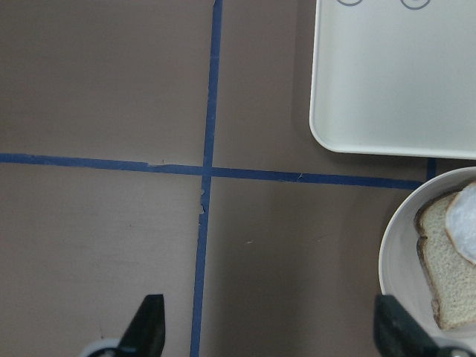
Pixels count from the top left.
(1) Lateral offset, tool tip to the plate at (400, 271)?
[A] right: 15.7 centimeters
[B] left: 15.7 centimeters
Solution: [A] right: 15.7 centimeters
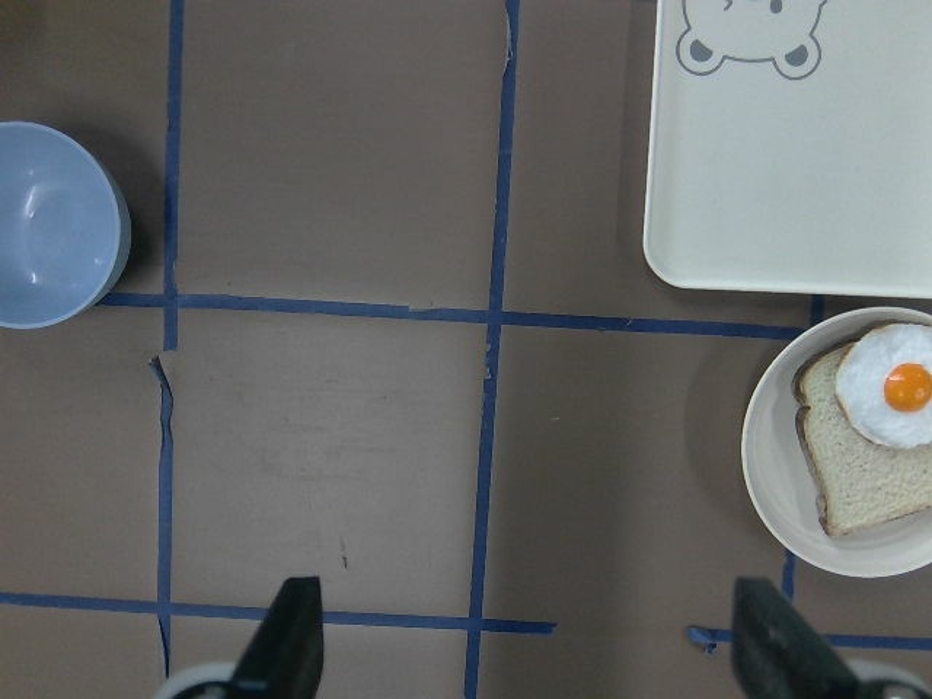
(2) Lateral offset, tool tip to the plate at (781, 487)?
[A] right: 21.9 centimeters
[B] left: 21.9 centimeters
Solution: [A] right: 21.9 centimeters
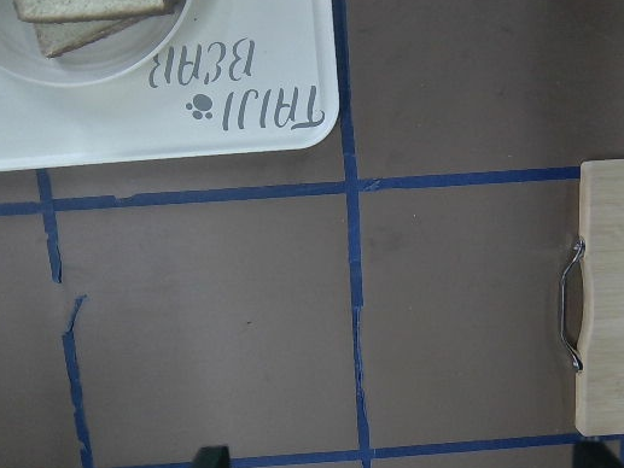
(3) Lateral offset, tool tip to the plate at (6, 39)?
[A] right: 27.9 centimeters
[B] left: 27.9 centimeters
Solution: [B] left: 27.9 centimeters
